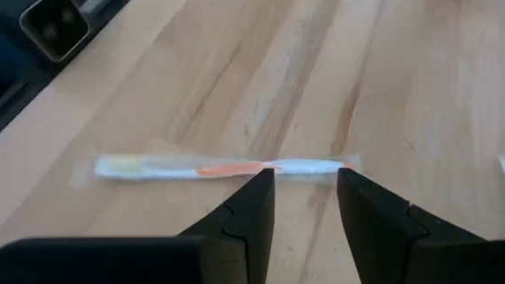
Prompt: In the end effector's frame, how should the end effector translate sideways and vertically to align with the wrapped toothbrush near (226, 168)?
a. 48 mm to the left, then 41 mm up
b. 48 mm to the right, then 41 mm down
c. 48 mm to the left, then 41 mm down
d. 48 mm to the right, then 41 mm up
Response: c. 48 mm to the left, then 41 mm down

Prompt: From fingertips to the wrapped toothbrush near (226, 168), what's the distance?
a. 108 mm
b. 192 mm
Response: a. 108 mm

